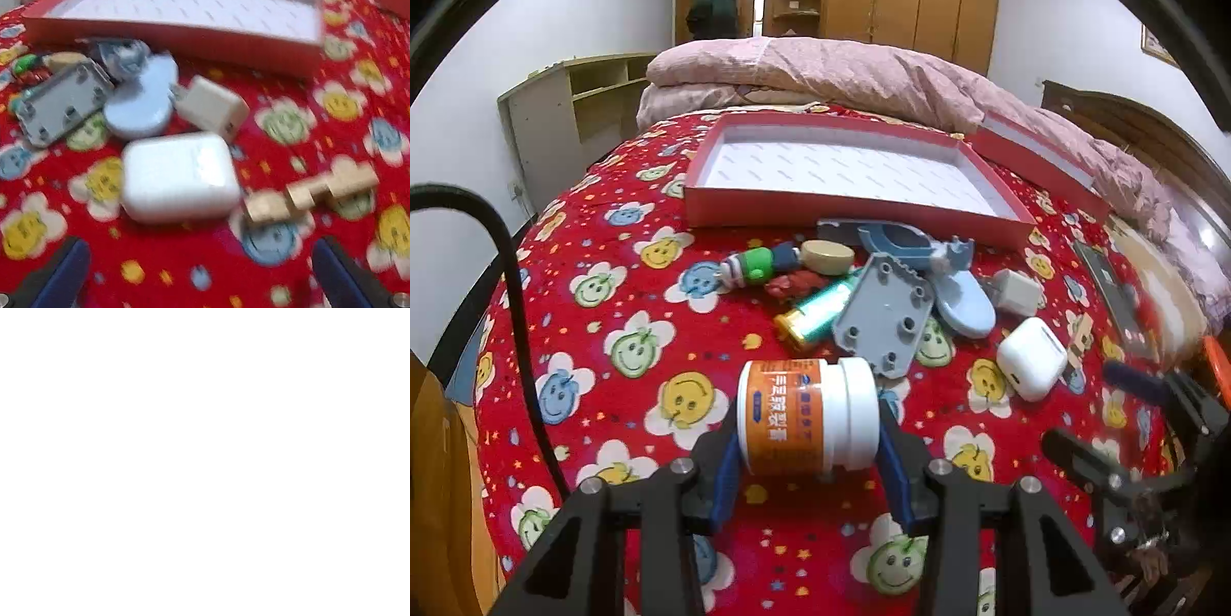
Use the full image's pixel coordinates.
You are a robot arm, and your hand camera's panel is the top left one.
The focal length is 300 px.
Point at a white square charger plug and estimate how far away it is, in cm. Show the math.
Position in the image: (212, 108)
Opposite edges: (196, 126), (217, 84)
Size in the image = sqrt((217 - 196)^2 + (126 - 84)^2) = 47 px
True size: about 2.6 cm
Depth = focal length * true size / size in the image = 300 * 2.6 / 47 = 16.6 cm
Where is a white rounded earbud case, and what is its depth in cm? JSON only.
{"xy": [179, 175], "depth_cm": 13.4}
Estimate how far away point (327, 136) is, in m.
0.173
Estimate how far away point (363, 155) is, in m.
0.162
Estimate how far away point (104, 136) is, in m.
0.175
